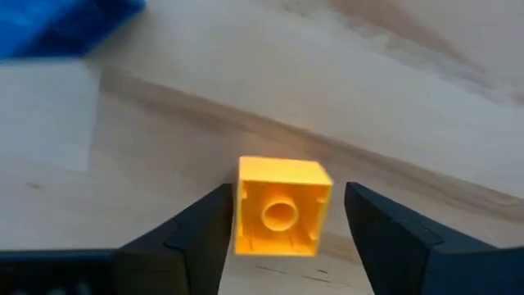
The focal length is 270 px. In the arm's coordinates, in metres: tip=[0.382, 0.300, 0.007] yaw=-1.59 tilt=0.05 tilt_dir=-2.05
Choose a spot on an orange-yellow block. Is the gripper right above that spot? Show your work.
Orange-yellow block: at (284, 185)
Going straight down, the gripper lands at: (291, 193)
Offset right in the picture ≈ -0.005 m
Offset up in the picture ≈ 0.012 m
Picture right, in the arm's axes = (cos(yaw), sin(yaw)) = (cos(-1.59), sin(-1.59)) = (-0.019, -1.000)
Picture up, in the arm's axes = (-sin(yaw), cos(yaw)) = (1.000, -0.019)
Move = offset right · picture right + offset up · picture up = -0.005 · (-0.019, -1.000) + 0.012 · (1.000, -0.019) = (0.012, 0.005) m
New position = tip + move = (0.382, 0.300) + (0.012, 0.005) = (0.394, 0.305) m
Distance to move = √(0.012² + 0.005²) = 0.013 m
Lined up (within 0.02 m)? 0.013 < 0.02, so yes
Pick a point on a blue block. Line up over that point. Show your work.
Blue block: at (50, 28)
Going straight down, the gripper lands at: (291, 193)
Offset right in the picture ≈ -0.062 m
Offset up in the picture ≈ 0.061 m
Picture right, in the arm's axes = (cos(yaw), sin(yaw)) = (cos(-1.59), sin(-1.59)) = (-0.019, -1.000)
Picture up, in the arm's axes = (-sin(yaw), cos(yaw)) = (1.000, -0.019)
Move = offset right · picture right + offset up · picture up = -0.062 · (-0.019, -1.000) + 0.061 · (1.000, -0.019) = (0.062, 0.061) m
New position = tip + move = (0.382, 0.300) + (0.062, 0.061) = (0.444, 0.361) m
Distance to move = √(0.062² + 0.061²) = 0.087 m
Already lined up (within 0.02 m)? 0.087 ≥ 0.02, so no
